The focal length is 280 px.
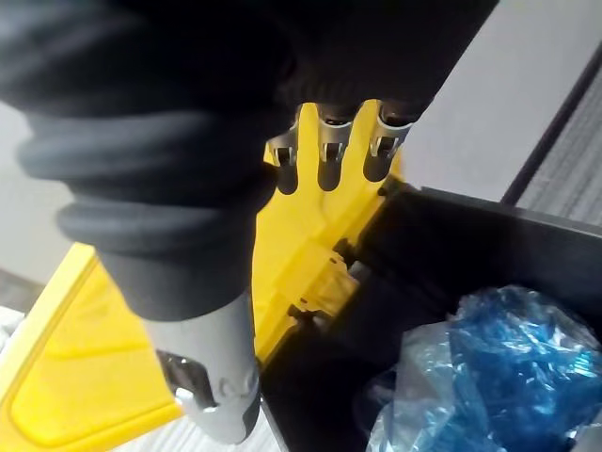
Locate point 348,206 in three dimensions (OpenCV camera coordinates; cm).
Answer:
(7.2, -3.6, 35.8)

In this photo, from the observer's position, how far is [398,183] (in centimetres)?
37.6

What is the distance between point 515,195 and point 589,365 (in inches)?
18.69

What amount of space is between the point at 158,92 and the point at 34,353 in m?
0.156

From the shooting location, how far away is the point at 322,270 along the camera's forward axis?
0.366 m

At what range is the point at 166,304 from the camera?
0.161ft

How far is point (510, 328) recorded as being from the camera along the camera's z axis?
1.118 ft

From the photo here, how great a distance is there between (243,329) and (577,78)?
101.6cm

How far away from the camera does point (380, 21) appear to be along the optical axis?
50 millimetres

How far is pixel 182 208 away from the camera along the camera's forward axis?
0.147ft

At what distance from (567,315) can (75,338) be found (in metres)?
0.461

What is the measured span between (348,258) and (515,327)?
0.698 ft

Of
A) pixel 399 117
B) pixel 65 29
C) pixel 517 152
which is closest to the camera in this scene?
pixel 65 29

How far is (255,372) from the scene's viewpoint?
0.231 ft

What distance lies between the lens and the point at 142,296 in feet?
0.159

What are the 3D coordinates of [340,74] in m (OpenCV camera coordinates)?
(0.011, -0.035, 0.063)

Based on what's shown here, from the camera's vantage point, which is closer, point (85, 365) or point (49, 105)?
point (49, 105)

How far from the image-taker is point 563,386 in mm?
298

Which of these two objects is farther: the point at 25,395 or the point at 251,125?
the point at 25,395

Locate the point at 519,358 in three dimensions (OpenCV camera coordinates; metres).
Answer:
(0.265, 0.143, 0.326)

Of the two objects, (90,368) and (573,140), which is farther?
(573,140)

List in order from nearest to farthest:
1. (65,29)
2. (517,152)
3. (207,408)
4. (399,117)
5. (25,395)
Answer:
(65,29), (207,408), (399,117), (25,395), (517,152)

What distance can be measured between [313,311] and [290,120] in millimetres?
339
